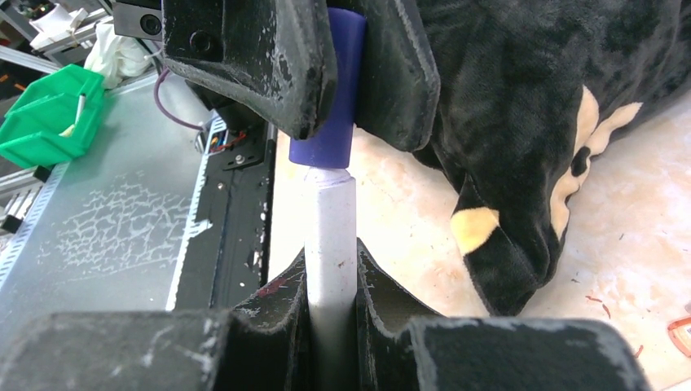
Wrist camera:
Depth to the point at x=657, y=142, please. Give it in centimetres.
35.5 centimetres
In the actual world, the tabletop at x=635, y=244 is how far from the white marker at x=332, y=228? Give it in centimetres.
35.0 centimetres
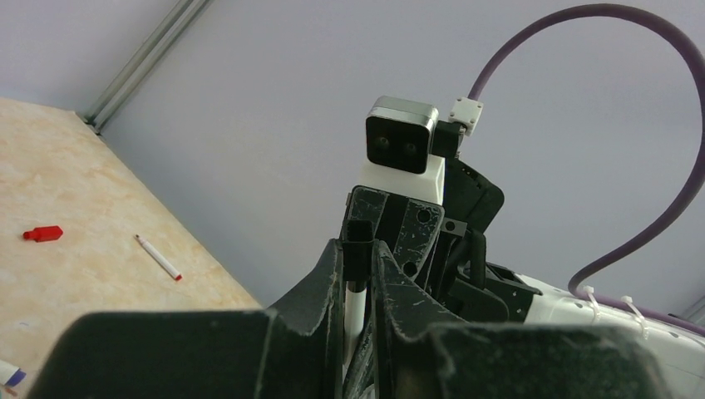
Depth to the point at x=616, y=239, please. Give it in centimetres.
60.5 centimetres
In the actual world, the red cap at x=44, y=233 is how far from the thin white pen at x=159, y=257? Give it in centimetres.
14.1 centimetres
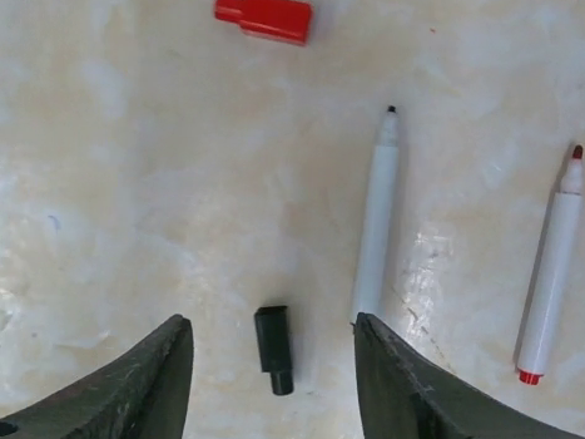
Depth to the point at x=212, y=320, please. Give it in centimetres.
21.6 centimetres
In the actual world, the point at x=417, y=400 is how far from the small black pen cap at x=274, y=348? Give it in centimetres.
12.3 centimetres
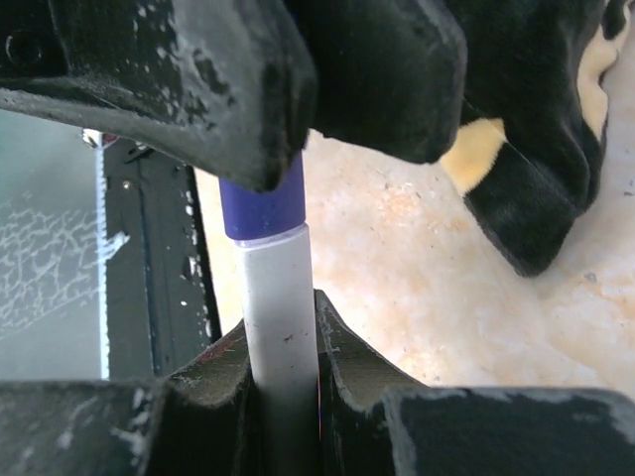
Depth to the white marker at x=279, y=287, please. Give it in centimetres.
8.2 centimetres
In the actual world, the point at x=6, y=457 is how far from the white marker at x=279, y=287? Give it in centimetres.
5.4 centimetres
